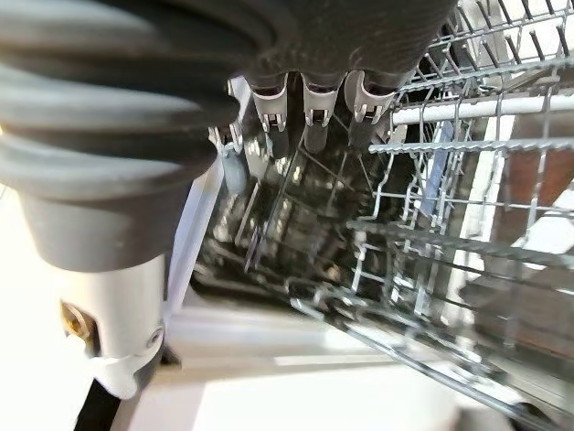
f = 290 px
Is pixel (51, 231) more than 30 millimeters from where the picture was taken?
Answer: yes
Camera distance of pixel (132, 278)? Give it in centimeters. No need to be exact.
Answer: It's about 7 centimeters away.
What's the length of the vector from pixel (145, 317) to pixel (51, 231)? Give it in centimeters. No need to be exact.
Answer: Around 3 centimeters, point to point.
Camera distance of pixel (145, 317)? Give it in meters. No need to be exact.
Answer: Looks like 0.07 meters.
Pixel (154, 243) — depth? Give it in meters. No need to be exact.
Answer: It's 0.06 meters away.
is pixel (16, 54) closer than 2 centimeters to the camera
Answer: no
